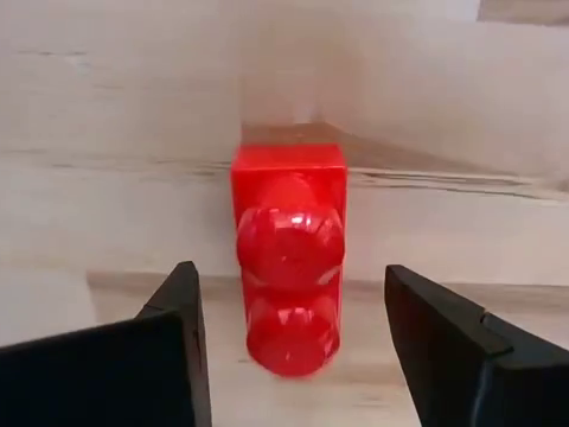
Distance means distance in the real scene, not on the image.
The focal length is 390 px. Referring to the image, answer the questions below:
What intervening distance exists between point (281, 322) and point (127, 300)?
73 millimetres

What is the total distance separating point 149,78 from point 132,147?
0.072 feet

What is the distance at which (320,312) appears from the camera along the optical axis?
0.104 m

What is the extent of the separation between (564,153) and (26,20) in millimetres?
160

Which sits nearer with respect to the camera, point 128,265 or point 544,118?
point 544,118

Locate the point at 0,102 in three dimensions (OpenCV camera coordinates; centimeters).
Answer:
(-8.1, -3.2, 11.2)

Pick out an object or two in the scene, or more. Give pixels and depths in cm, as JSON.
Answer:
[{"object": "red block", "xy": [286, 272], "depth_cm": 9.6}]

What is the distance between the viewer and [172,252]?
0.445 feet

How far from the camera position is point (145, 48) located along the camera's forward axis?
0.343 feet

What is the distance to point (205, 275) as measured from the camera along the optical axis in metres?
0.141

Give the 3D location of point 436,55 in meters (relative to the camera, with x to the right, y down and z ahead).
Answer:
(0.042, -0.044, 0.104)

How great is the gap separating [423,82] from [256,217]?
61 mm

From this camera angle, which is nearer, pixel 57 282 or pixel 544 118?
pixel 544 118

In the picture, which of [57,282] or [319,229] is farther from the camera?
[57,282]

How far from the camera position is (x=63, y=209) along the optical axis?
0.422 feet

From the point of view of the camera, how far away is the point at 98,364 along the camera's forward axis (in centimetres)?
5.1

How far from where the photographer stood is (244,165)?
102mm

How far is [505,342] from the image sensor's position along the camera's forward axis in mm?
62
